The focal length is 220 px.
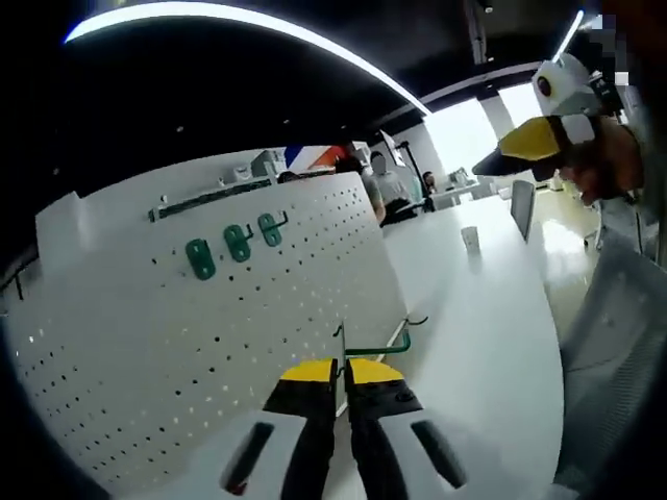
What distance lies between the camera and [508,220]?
0.831 metres

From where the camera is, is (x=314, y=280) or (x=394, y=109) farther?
(x=394, y=109)

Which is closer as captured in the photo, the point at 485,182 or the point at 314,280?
the point at 314,280

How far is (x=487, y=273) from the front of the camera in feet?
1.738

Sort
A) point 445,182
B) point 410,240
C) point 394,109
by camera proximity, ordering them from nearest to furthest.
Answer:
1. point 410,240
2. point 445,182
3. point 394,109

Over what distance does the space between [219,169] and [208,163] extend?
0.187 m

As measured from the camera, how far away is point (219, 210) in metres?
0.227

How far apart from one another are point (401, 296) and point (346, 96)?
3.765 metres

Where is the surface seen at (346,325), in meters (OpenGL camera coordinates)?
(0.014, -0.118, -0.358)

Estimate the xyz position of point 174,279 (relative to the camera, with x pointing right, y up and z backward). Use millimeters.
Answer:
(-166, -25, -179)

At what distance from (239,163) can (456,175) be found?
3.643m

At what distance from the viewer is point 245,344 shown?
228mm

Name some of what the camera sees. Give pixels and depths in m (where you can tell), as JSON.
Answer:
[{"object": "white desk", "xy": [474, 313], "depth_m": 0.411}, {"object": "green hook assembly", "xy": [379, 351]}]

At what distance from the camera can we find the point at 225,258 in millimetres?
227

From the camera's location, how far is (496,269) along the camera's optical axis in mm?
523

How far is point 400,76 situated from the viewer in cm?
281.8

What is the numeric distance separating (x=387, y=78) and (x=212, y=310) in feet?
11.362

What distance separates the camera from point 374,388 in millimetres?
75
